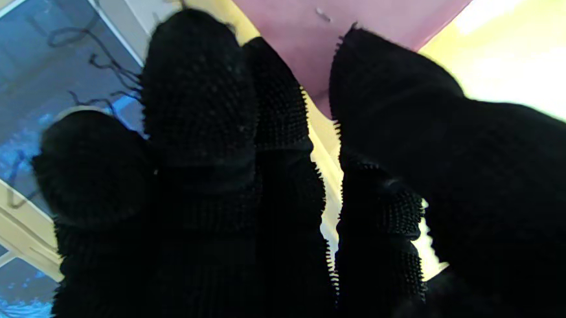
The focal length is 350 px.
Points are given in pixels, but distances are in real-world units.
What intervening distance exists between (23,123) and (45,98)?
0.041 m

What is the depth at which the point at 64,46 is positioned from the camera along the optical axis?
35.7 cm

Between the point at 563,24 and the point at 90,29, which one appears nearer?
the point at 90,29

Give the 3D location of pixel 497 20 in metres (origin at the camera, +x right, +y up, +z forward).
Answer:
(0.286, 0.185, 0.462)

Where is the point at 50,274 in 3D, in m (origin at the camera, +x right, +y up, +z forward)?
(-0.325, -0.162, 0.500)

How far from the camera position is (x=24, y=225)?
0.451 metres

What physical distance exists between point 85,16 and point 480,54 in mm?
487

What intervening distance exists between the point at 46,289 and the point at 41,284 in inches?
0.51

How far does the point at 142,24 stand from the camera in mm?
362

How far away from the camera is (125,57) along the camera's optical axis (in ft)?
1.228

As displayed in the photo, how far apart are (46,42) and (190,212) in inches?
14.65

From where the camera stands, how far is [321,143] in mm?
505

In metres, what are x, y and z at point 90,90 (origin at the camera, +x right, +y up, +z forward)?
(-0.211, 0.076, 0.385)

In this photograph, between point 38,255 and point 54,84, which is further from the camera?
point 38,255

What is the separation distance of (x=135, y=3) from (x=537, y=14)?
515mm

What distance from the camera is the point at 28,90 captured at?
1.219 feet

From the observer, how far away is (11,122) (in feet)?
1.268

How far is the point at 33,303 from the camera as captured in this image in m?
0.529

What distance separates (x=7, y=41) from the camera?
0.343 m

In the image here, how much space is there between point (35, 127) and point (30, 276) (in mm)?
239

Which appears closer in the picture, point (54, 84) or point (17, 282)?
point (54, 84)
